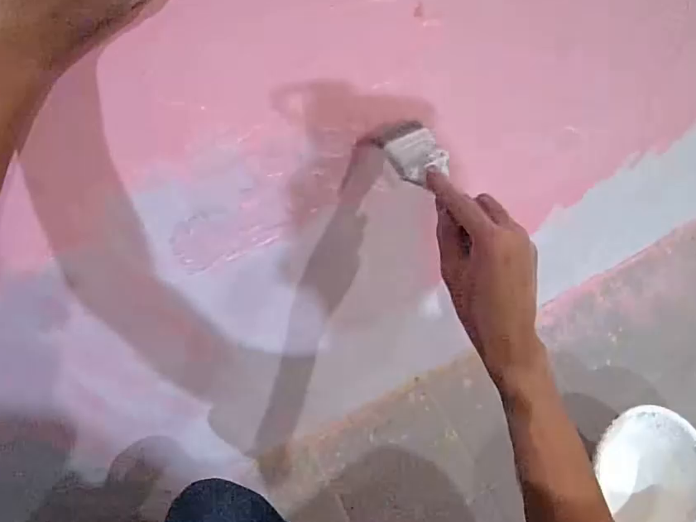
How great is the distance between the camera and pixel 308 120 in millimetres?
459

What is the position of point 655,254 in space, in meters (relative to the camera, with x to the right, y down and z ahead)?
(0.911, -0.067, 1.313)

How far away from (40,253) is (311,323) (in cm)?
42.8

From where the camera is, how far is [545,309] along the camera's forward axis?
123.3 cm

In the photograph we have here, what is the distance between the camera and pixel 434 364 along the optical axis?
1.133 metres

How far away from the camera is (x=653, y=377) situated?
115.4 cm

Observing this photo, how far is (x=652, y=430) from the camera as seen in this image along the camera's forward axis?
0.890 metres

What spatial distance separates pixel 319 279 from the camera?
67.1 cm

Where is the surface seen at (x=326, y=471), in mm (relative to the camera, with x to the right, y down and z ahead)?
(-43, 459, 1044)

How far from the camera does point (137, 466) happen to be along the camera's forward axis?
0.788 metres

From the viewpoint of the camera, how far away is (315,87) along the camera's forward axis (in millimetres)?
439

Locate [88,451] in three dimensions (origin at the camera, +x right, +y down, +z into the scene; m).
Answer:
(-0.410, 0.288, 0.682)

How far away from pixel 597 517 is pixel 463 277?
237 millimetres

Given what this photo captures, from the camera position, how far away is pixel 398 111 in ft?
1.637

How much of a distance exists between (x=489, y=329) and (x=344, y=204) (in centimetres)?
24.4

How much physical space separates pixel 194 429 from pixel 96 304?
1.310 ft

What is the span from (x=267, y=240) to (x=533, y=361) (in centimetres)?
30.6
